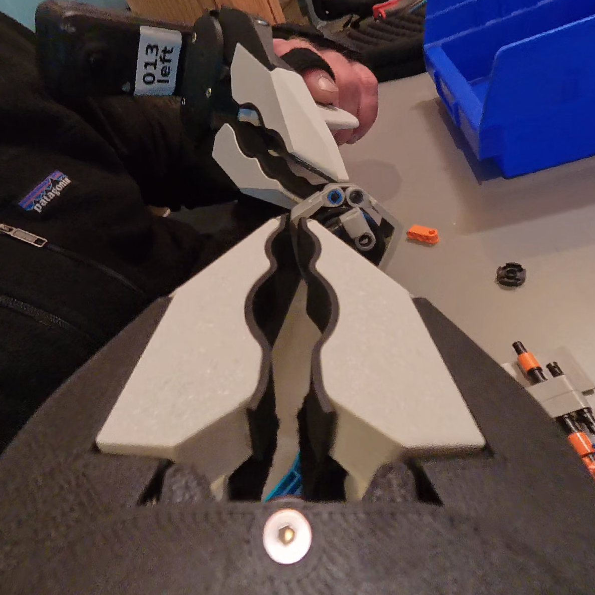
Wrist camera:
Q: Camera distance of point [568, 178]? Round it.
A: ~28cm
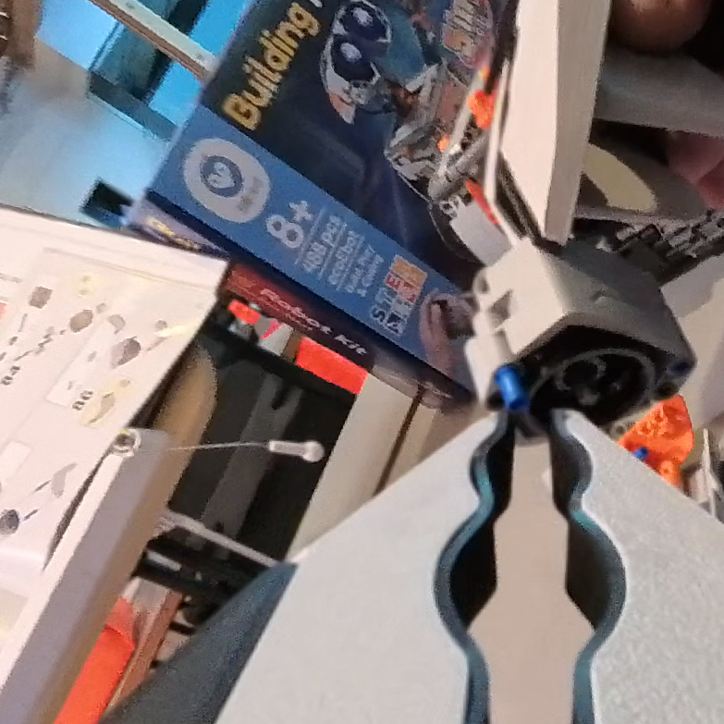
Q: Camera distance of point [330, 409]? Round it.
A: ~170cm
